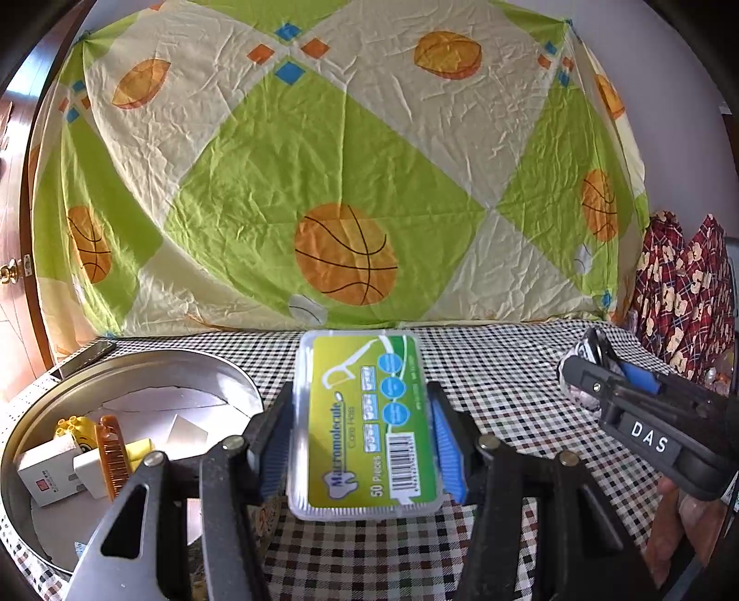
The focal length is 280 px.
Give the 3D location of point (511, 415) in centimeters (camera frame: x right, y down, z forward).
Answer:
(15.8, 10.4, 25.4)

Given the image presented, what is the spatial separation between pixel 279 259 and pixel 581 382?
1.308ft

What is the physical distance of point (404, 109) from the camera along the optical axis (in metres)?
0.35

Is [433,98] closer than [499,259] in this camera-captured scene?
Yes

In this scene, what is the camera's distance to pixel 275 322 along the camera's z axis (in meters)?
0.47

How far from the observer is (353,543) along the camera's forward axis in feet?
0.45

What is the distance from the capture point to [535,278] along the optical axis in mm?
454

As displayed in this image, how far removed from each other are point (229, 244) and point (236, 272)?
0.05 meters

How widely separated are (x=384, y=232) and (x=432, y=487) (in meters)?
0.38

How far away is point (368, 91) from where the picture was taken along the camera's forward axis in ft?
1.09

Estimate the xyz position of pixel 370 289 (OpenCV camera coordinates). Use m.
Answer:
(0.015, -0.041, 0.438)

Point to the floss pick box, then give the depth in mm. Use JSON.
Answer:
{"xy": [363, 423], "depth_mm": 94}

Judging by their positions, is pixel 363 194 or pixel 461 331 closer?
pixel 363 194

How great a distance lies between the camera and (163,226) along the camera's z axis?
37.5 centimetres

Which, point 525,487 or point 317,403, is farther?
point 317,403

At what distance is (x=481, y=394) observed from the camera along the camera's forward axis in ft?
0.97

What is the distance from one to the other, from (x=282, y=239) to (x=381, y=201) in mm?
156

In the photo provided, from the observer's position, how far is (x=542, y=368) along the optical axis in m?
0.34
